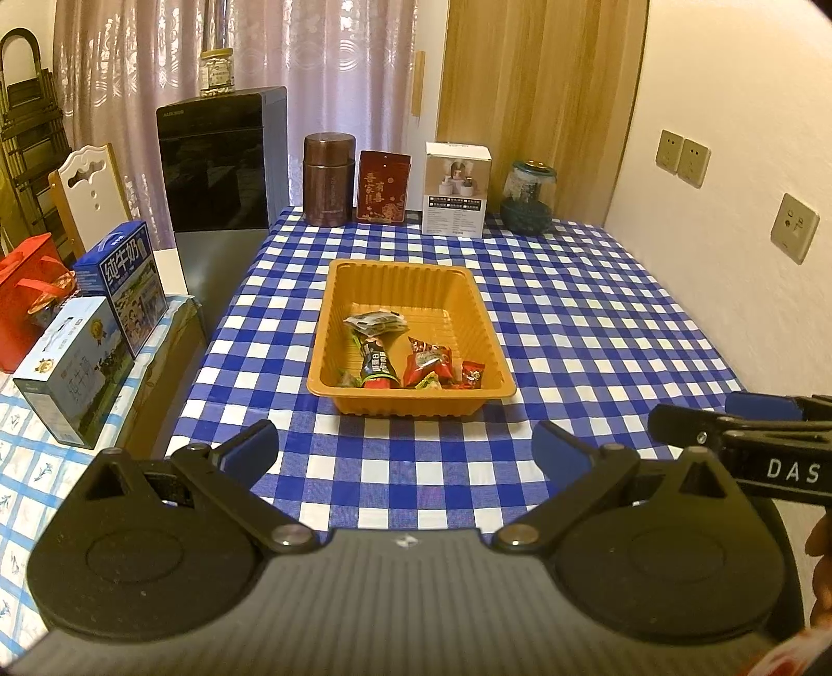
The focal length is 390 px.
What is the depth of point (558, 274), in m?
0.73
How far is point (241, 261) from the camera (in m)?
1.04
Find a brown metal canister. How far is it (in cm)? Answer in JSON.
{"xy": [327, 151], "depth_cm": 72.5}
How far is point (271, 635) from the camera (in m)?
0.04
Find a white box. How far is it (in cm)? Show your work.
Position in the image: (457, 170)
Edges: (424, 188), (488, 192)
Span in the image = √((488 − 424)² + (192 − 188)²) = 64 px
Actual span ≈ 13.2 cm
Distance from the camera = focal length × actual span / span in the image = 390 × 13.2 / 64 = 80.4 cm
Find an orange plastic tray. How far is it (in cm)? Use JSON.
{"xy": [440, 301], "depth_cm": 60.6}
